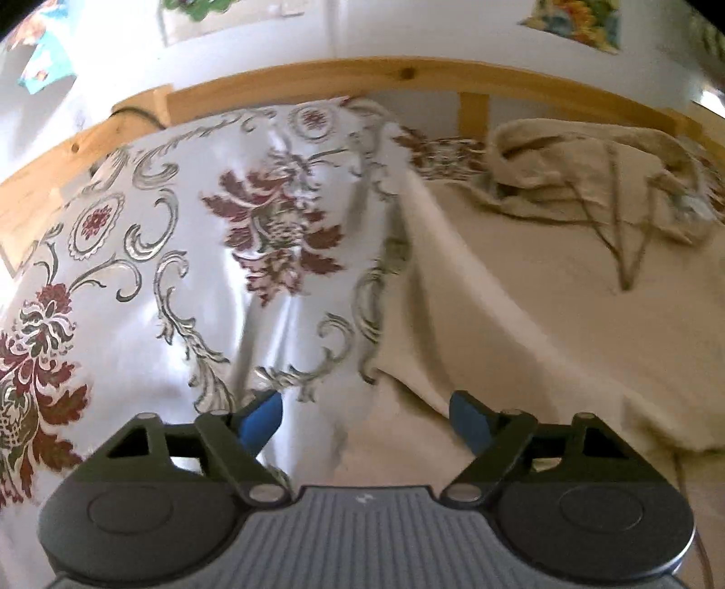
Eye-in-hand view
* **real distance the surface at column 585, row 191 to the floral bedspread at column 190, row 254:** 39.9 cm
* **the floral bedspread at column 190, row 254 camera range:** 23.3 cm
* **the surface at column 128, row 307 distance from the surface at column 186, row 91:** 40.9 cm
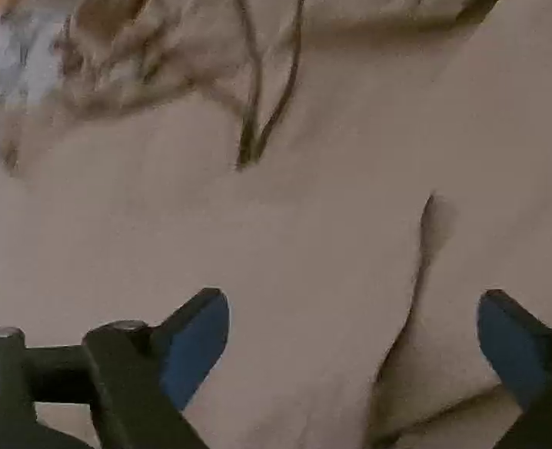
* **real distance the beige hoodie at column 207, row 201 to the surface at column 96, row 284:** 8.1 cm
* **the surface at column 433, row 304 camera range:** 20.0 cm
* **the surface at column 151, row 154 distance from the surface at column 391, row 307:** 23.4 cm
